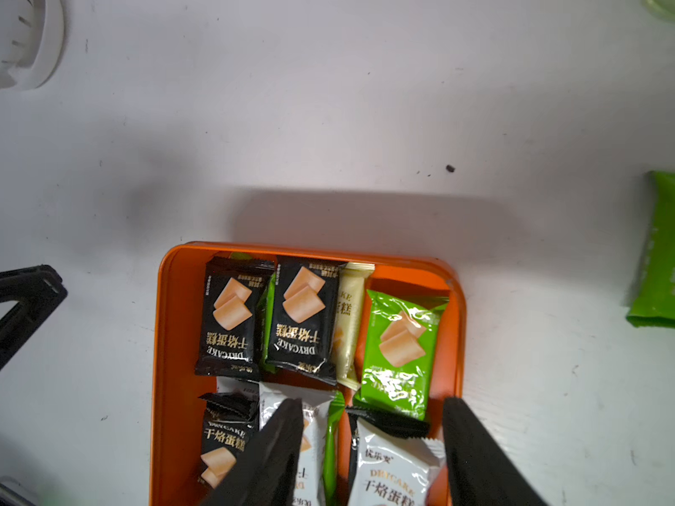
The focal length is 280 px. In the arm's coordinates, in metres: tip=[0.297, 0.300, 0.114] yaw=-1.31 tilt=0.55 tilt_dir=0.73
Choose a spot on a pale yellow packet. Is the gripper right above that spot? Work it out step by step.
Pale yellow packet: at (356, 271)
Going straight down, the gripper lands at: (406, 340)
Gap right in the image ≈ -0.034 m
Gap up in the image ≈ 0.040 m
Image right, in the arm's axes = (cos(yaw), sin(yaw)) = (cos(-1.31), sin(-1.31)) = (0.258, -0.966)
Image up, in the arm's axes = (-sin(yaw), cos(yaw)) = (0.966, 0.258)
Move = gap right × image right + gap up × image up = -0.034 × (0.258, -0.966) + 0.040 × (0.966, 0.258) = (0.030, 0.043) m
Goal = tip + move = (0.297, 0.300) + (0.030, 0.043) = (0.327, 0.343) m
Distance to move = √(0.030² + 0.043²) = 0.052 m
Lined up (within 0.02 m)? 0.052 ≥ 0.02, so no
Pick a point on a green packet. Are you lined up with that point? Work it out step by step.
Green packet: at (403, 325)
Going straight down, the gripper lands at: (406, 340)
Gap right in the image ≈ -0.002 m
Gap up in the image ≈ 0.009 m
Image right, in the arm's axes = (cos(yaw), sin(yaw)) = (cos(-1.31), sin(-1.31)) = (0.258, -0.966)
Image up, in the arm's axes = (-sin(yaw), cos(yaw)) = (0.966, 0.258)
Move = gap right × image right + gap up × image up = -0.002 × (0.258, -0.966) + 0.009 × (0.966, 0.258) = (0.008, 0.004) m
Goal = tip + move = (0.297, 0.300) + (0.008, 0.004) = (0.305, 0.304) m
Distance to move = √(0.008² + 0.004²) = 0.009 m
Lined up (within 0.02 m)? 0.009 < 0.02, so yes
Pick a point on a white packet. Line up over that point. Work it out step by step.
White packet: at (400, 464)
Going straight down, the gripper lands at: (406, 340)
Gap right in the image ≈ 0.000 m
Gap up in the image ≈ -0.063 m
Image right, in the arm's axes = (cos(yaw), sin(yaw)) = (cos(-1.31), sin(-1.31)) = (0.258, -0.966)
Image up, in the arm's axes = (-sin(yaw), cos(yaw)) = (0.966, 0.258)
Move = gap right × image right + gap up × image up = 0.000 × (0.258, -0.966) + (-0.063) × (0.966, 0.258) = (-0.061, -0.016) m
Goal = tip + move = (0.297, 0.300) + (-0.061, -0.016) = (0.236, 0.284) m
Distance to move = √((-0.061)² + (-0.016)²) = 0.063 m
Lined up before the move (within 0.02 m)? 0.063 ≥ 0.02, so no
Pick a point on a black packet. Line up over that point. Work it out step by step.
Black packet: at (235, 278)
Going straight down, the gripper lands at: (406, 340)
Gap right in the image ≈ -0.112 m
Gap up in the image ≈ 0.034 m
Image right, in the arm's axes = (cos(yaw), sin(yaw)) = (cos(-1.31), sin(-1.31)) = (0.258, -0.966)
Image up, in the arm's axes = (-sin(yaw), cos(yaw)) = (0.966, 0.258)
Move = gap right × image right + gap up × image up = -0.112 × (0.258, -0.966) + 0.034 × (0.966, 0.258) = (0.004, 0.117) m
Goal = tip + move = (0.297, 0.300) + (0.004, 0.117) = (0.301, 0.417) m
Distance to move = √(0.004² + 0.117²) = 0.117 m
Lined up before the move (within 0.02 m)? 0.117 ≥ 0.02, so no
